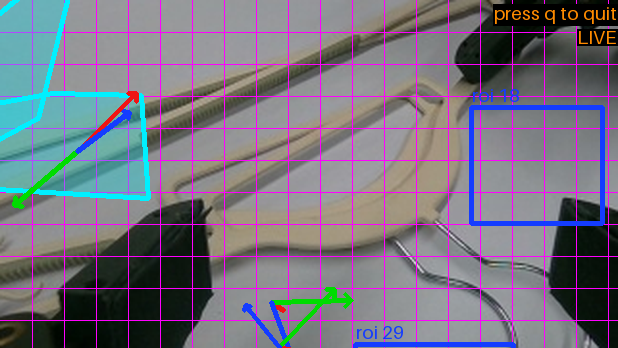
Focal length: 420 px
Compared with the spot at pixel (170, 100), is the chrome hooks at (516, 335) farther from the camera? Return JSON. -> {"result": false}
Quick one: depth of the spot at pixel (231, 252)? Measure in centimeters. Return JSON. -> {"result_cm": 17.2}
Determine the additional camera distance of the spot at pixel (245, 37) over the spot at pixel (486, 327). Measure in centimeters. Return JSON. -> {"result_cm": 12.2}
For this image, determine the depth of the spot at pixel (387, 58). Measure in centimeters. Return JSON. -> {"result_cm": 27.4}
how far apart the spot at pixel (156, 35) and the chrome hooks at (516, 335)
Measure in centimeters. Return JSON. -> {"result_cm": 26.1}
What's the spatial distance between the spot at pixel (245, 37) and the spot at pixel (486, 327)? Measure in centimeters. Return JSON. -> {"result_cm": 22.2}
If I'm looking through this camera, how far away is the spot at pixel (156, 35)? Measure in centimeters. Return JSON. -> {"result_cm": 27.4}
